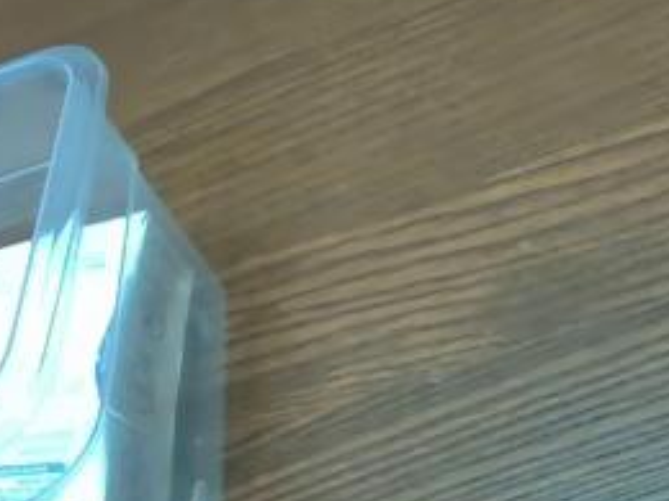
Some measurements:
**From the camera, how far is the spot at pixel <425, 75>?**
34.4 centimeters

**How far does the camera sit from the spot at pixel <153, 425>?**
23.7 centimeters

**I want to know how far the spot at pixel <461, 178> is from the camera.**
29.9 centimeters

